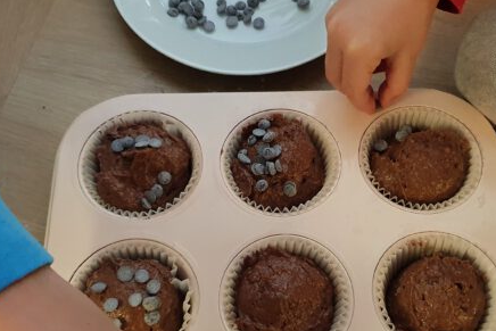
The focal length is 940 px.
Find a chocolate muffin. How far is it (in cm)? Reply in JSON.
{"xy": [283, 301], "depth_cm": 48.6}
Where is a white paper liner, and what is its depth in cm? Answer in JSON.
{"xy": [323, 264], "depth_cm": 51.0}
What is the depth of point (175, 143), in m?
0.532
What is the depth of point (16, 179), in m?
0.584
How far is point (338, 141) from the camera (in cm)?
53.4
